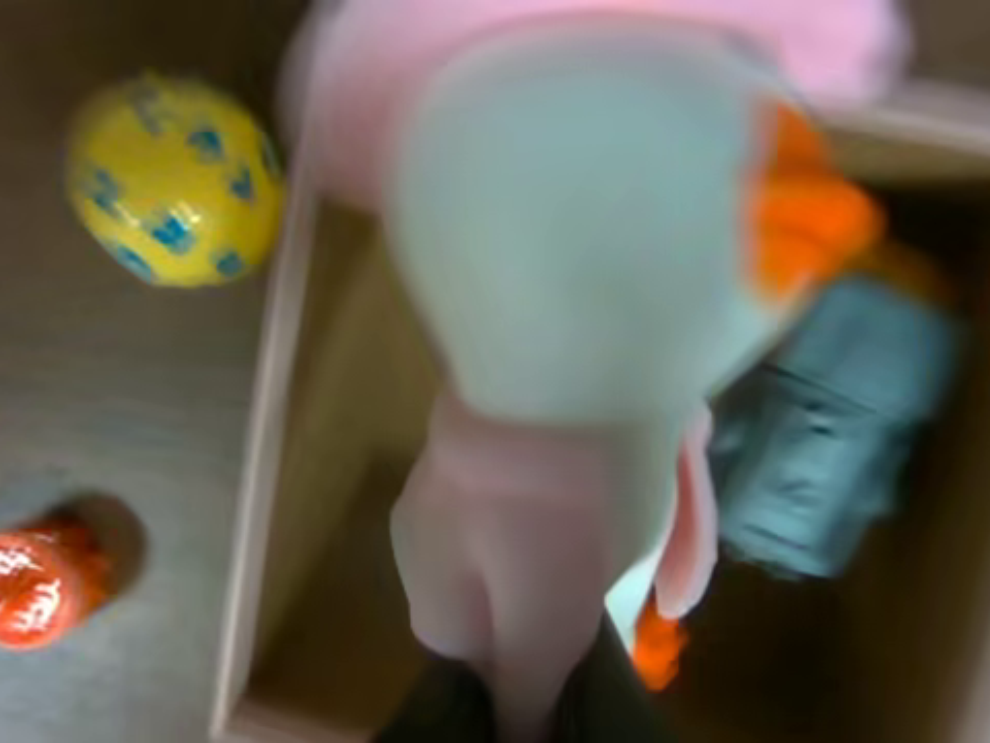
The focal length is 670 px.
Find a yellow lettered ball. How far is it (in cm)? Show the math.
Pixel: (176, 184)
Opposite edges: (160, 284), (188, 82)
Apparent size = sqrt((188 - 160)^2 + (284 - 82)^2) = 204 px
Physical size ≈ 6.7 cm
Distance from the camera = focal length * physical size / apparent size = 670 * 6.7 / 204 = 22.0 cm
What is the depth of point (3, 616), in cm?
27.2
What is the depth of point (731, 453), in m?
0.184
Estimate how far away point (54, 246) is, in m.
0.276
